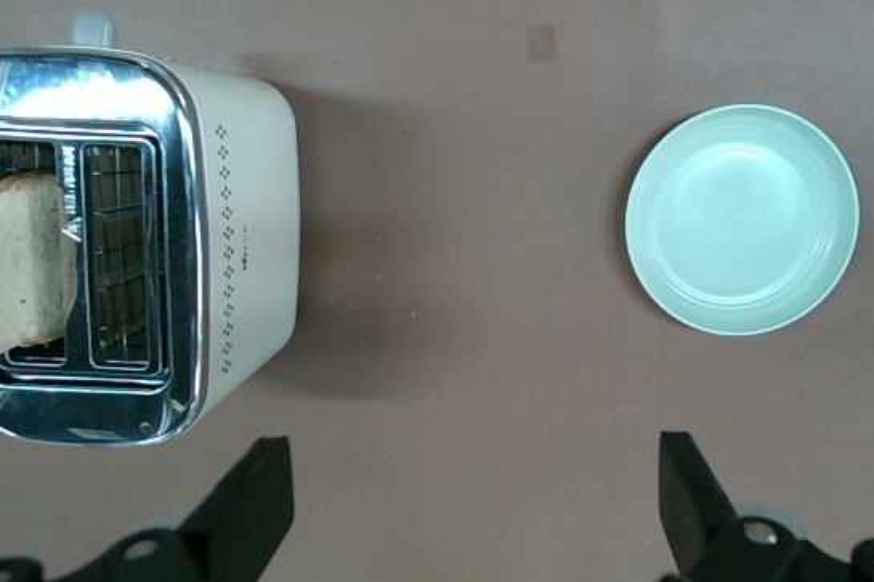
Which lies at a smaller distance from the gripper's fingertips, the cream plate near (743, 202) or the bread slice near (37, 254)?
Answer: the bread slice
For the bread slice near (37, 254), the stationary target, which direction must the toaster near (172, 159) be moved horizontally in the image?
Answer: left
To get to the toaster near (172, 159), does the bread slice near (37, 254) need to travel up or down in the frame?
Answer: up
